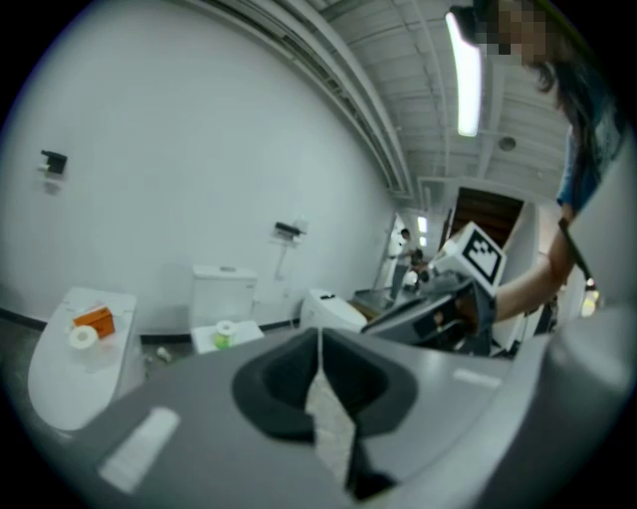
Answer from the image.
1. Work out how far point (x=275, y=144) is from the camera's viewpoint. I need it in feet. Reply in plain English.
Point (x=275, y=144) is at a depth of 3.4 feet.
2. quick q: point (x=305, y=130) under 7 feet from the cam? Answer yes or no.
yes
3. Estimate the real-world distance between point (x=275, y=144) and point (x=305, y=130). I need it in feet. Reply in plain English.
The Euclidean distance from point (x=275, y=144) to point (x=305, y=130) measures 1.3 feet.
